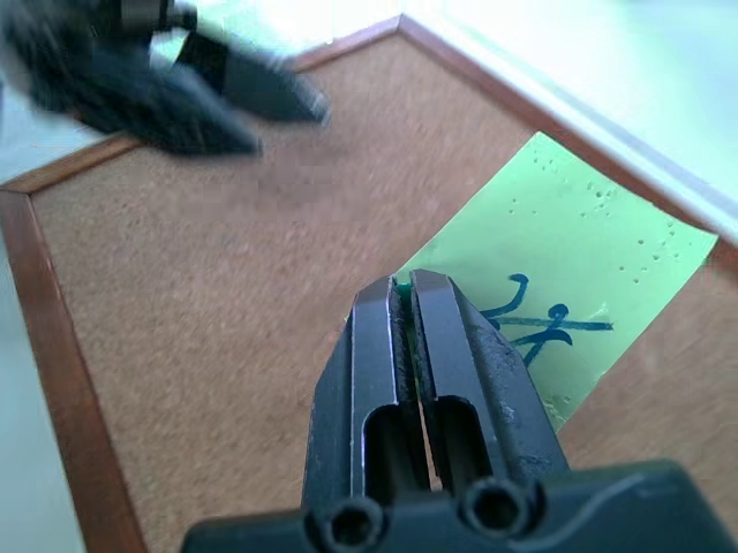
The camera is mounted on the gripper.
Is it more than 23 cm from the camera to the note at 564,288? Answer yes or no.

No

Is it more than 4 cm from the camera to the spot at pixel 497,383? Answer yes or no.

Yes

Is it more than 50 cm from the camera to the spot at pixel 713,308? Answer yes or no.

No

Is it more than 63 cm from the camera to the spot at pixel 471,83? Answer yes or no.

No

